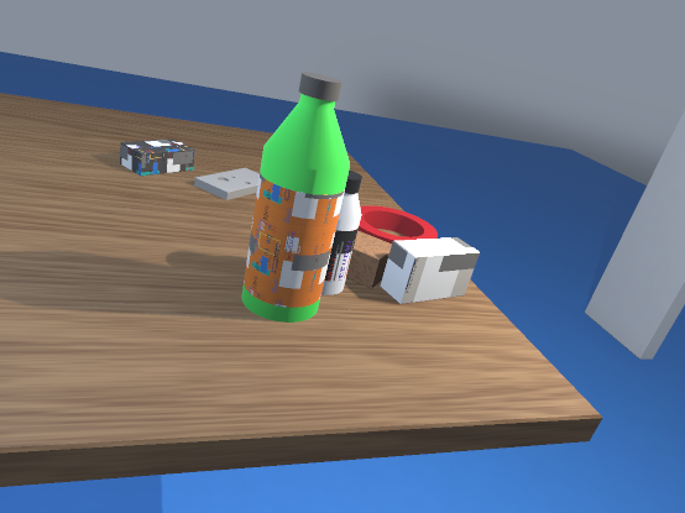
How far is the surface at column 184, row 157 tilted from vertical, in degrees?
0
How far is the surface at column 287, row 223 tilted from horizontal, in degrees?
90
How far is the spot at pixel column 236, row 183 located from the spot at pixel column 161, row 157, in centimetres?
9.8
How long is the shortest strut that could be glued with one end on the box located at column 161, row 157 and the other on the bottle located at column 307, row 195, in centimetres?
27.9
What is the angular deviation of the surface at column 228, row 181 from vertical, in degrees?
88
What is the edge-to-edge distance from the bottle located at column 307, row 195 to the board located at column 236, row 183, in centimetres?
20.3
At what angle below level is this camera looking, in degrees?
24
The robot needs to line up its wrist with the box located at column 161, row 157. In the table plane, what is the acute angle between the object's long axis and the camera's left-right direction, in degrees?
52
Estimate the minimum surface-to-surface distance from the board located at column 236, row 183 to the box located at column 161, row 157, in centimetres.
4.2
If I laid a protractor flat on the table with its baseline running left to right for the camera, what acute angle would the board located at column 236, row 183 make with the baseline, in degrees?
59
